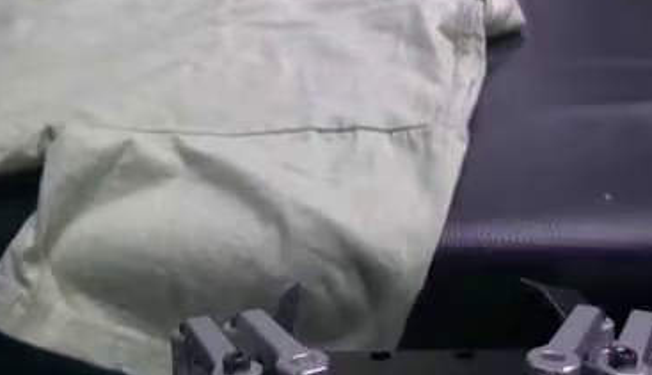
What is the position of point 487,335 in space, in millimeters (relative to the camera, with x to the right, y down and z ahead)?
(71, 64, 253)

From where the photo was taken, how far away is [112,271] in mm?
252

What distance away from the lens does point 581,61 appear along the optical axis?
309 millimetres

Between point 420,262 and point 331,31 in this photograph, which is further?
point 331,31

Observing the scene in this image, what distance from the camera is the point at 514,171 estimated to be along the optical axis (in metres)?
0.261

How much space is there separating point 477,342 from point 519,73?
14.6 centimetres

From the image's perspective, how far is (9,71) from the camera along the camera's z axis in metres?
0.353

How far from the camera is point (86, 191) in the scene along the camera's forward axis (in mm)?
267

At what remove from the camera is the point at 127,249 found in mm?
251

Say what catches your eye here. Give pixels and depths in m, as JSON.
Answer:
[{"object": "hanging sleeve", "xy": [219, 230], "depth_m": 0.248}]

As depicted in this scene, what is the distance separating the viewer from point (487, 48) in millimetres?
328

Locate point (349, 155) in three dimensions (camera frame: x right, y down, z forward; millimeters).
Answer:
(11, -15, 271)

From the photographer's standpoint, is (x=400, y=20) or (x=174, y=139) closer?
(x=174, y=139)

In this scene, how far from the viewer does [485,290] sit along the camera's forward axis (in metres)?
0.242

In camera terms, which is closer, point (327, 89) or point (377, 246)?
point (377, 246)

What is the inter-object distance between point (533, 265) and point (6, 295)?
217mm

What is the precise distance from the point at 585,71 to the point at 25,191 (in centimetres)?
29.0

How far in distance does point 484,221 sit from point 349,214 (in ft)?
0.188
